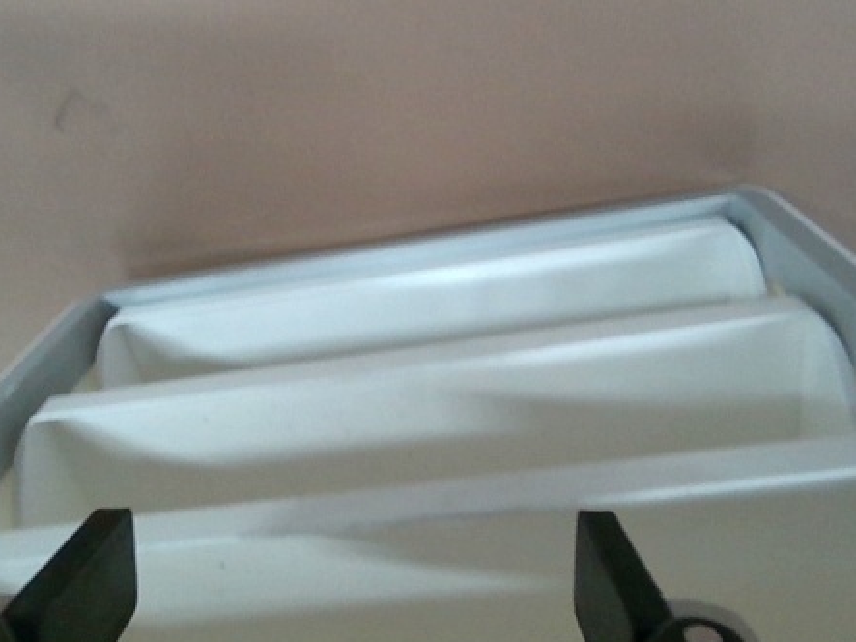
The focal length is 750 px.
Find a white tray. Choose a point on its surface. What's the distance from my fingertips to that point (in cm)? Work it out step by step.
Where the fingertips would meet: at (355, 554), depth ≈ 16.4 cm
White tray: at (686, 263), depth ≈ 27.9 cm
Ahead = object depth - fingertip depth = 27.9 - 16.4 = 11.5 cm
Right of the fingertips ≈ 11.7 cm
Down from the fingertips ≈ -6.5 cm
Total distance = √(ahead² + right² + down²) = √(11.5² + 11.7² + (-6.5)²) = 17.6 cm
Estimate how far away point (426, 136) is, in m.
0.292
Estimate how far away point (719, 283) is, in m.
0.278
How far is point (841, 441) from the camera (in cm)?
16.6
